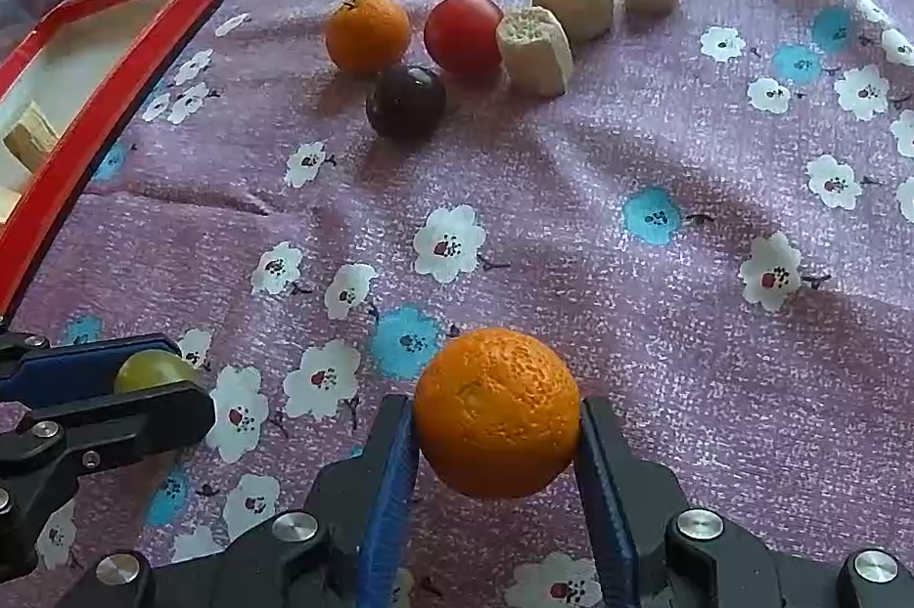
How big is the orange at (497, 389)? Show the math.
True size ≈ 3.4 cm
Endpoints: (497, 327), (497, 500)
Size in the image = 500 − 327 = 173 px
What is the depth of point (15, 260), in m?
0.216
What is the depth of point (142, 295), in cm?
20.3
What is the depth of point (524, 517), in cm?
13.4
